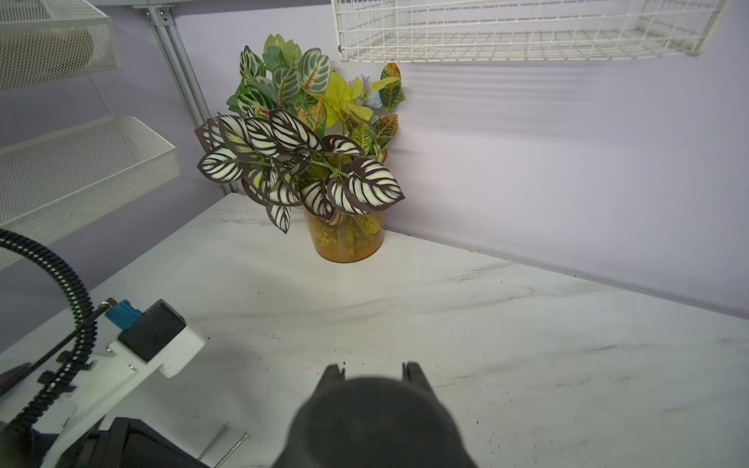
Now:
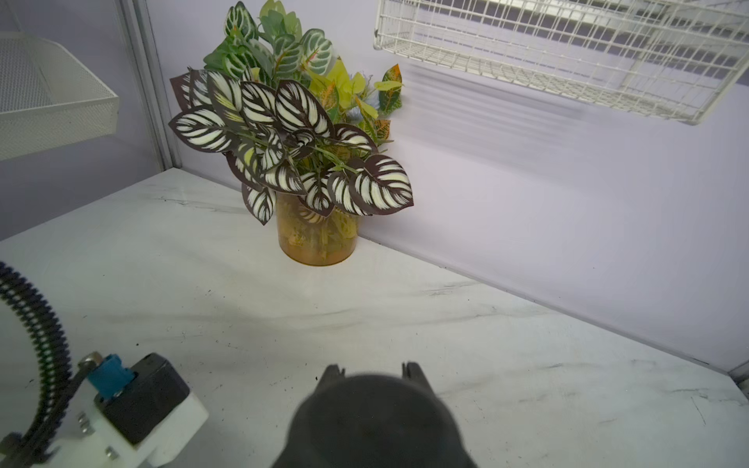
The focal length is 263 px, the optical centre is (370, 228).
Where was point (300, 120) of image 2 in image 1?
[295, 139]
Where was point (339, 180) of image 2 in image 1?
[337, 185]
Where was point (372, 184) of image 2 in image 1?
[363, 184]
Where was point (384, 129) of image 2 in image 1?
[392, 124]
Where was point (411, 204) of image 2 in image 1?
[402, 197]
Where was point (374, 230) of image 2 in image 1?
[401, 222]
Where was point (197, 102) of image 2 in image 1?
[216, 143]
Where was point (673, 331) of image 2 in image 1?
out of view
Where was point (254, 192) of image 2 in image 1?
[275, 206]
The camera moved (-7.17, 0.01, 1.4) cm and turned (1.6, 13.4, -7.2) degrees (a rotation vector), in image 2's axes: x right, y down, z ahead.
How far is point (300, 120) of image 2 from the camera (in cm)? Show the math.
Match in image 1: (295, 139)
Lens distortion: small
With the camera's turn undone = (295, 139) rotated by (-1.6, -13.4, 7.2) degrees = (237, 126)
Parallax in x = 237 - 300 = -63 px
Pixels from centre = 237 - 370 = -133 px
Depth = (focal length * move right - pixels from centre * move ahead) / parallax = (263 * (-7.17) - (-133) * 1.4) / (-63) = (-1885.71 - (-186.2)) / (-63) = -1699.51 / (-63) = 27.0 cm
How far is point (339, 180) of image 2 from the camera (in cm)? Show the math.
Match in image 1: (337, 185)
Lens distortion: small
With the camera's turn undone = (337, 185) rotated by (-1.6, -13.4, 7.2) degrees = (278, 182)
Parallax in x = 278 - 339 = -61 px
Pixels from centre = 278 - 370 = -92 px
Depth = (focal length * move right - pixels from centre * move ahead) / parallax = (263 * (-7.17) - (-92) * 1.4) / (-61) = (-1885.71 - (-128.8)) / (-61) = -1756.91 / (-61) = 28.8 cm
